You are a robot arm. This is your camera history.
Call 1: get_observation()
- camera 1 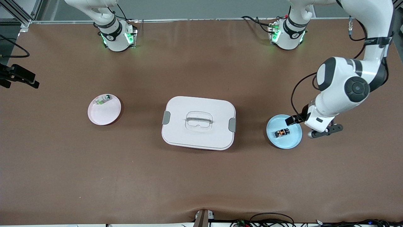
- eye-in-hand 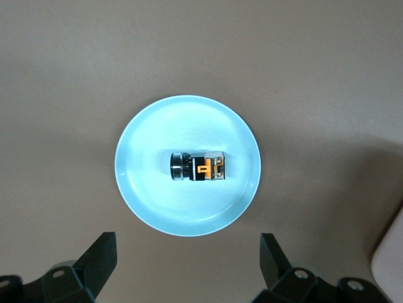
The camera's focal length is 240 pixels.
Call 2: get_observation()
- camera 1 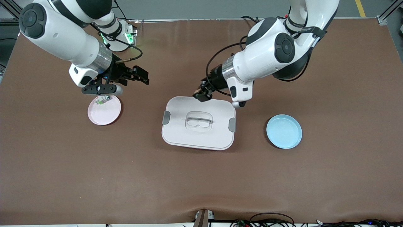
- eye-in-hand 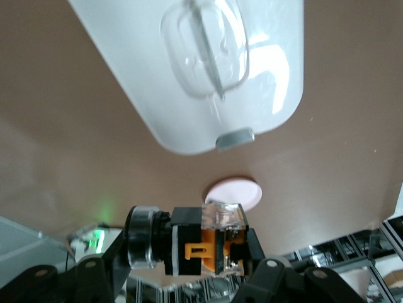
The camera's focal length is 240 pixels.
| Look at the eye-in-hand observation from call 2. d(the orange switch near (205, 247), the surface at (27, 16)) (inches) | 18 |
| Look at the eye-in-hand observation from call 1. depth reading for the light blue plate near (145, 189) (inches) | 13 |
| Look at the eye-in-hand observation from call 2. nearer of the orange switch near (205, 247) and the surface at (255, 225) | orange switch near (205, 247) |
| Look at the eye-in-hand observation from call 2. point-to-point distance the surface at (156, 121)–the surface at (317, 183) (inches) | 26 |
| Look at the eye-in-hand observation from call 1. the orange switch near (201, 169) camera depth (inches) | 12 |
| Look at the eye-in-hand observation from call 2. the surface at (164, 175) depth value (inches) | 27 |
